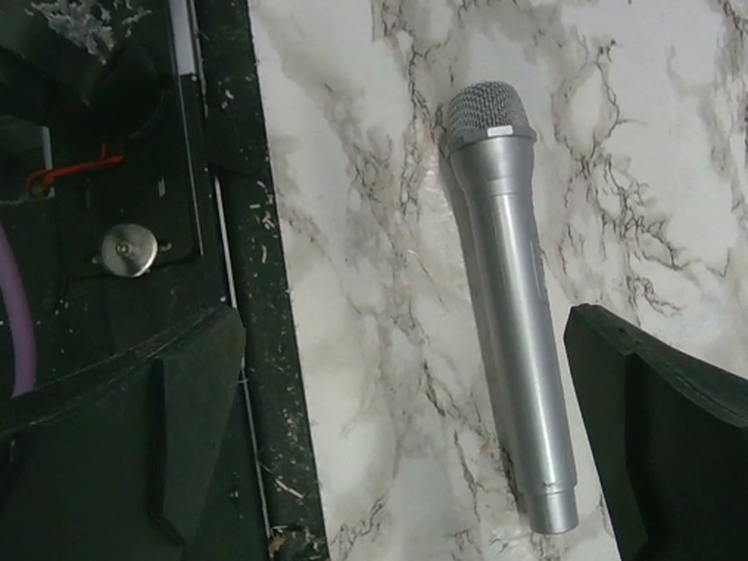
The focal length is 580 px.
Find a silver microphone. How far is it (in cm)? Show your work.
Pixel: (489, 134)
Endpoints: (483, 83), (538, 531)
Span in pixels = sqrt((538 - 483)^2 + (531 - 83)^2) = 451 px
Actual span: about 23.0 cm
Distance = focal length * actual span / span in pixels = 580 * 23.0 / 451 = 29.6 cm
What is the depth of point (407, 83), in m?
0.348
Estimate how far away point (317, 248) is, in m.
0.326
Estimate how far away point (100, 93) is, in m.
0.271
